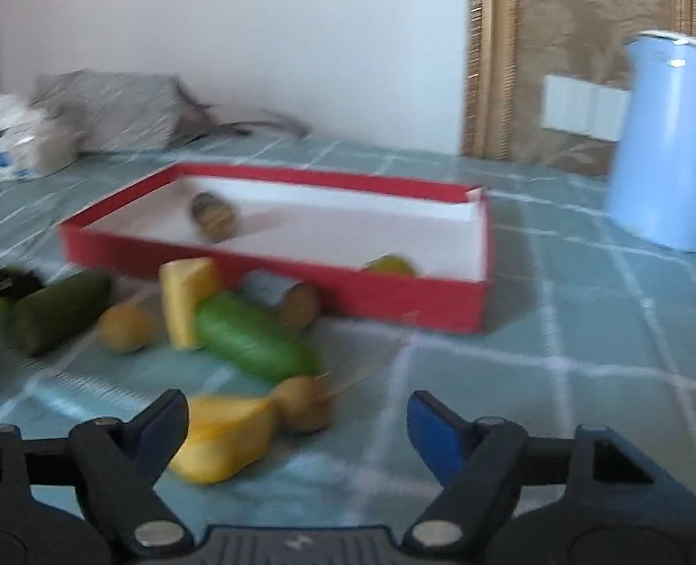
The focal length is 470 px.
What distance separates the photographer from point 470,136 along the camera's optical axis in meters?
0.738

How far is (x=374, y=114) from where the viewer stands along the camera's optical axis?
33.67 inches

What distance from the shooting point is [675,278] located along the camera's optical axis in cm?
36.9

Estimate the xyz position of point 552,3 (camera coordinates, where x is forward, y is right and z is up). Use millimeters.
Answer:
(614, 341, 442)

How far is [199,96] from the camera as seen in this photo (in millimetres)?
910

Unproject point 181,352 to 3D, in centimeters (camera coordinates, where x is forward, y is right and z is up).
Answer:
(25.4, -9.3, -4.0)

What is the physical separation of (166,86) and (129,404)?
21.45 inches

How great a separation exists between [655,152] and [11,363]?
0.606 metres

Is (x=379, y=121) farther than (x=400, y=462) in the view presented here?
Yes

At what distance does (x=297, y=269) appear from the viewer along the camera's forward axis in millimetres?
278

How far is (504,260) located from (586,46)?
1.685ft

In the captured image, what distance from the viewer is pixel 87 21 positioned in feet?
2.862

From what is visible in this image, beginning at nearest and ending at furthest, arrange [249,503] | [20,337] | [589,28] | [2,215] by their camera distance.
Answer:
[249,503]
[20,337]
[2,215]
[589,28]

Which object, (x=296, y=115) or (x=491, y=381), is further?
(x=296, y=115)

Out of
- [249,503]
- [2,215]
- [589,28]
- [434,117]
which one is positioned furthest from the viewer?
[434,117]

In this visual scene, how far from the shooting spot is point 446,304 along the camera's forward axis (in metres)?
0.270

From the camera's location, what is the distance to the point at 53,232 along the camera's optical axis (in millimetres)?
389

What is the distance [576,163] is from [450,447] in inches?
29.86

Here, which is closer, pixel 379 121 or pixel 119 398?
pixel 119 398

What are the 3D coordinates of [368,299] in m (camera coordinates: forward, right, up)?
(0.279, 0.012, -0.010)

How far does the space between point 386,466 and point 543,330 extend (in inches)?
6.12

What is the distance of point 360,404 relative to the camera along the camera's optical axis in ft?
0.746

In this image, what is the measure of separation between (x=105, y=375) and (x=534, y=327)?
10.33 inches
